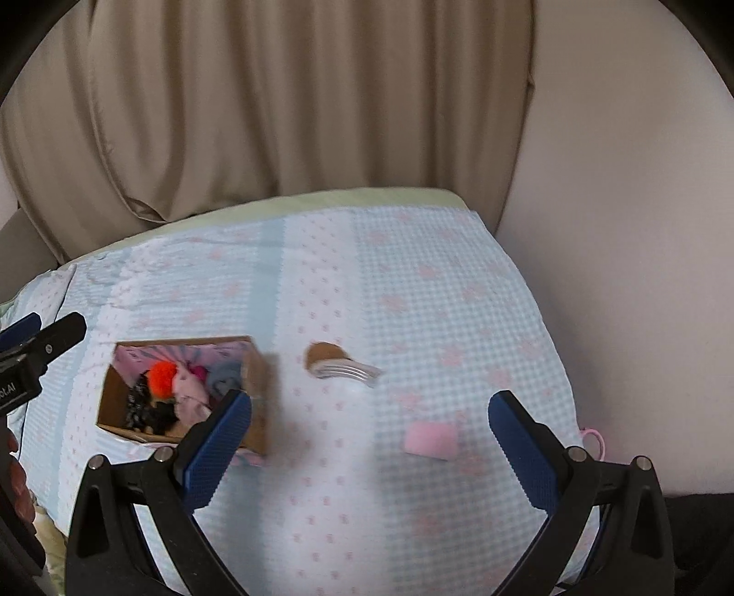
Query: Is the orange pompom further back in the scene than the surface at column 550, row 222? True or false?
Result: false
Query: I need the actual distance from the cardboard box near column 256, row 366 to the surface at column 486, row 461, not the on-screen one.
Result: The 3D distance between the cardboard box near column 256, row 366 and the surface at column 486, row 461 comes to 0.382 m.
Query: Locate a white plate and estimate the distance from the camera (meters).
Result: This image doesn't seem to have a white plate in it.
Query: Point to the bedspread.
Result: column 413, row 298
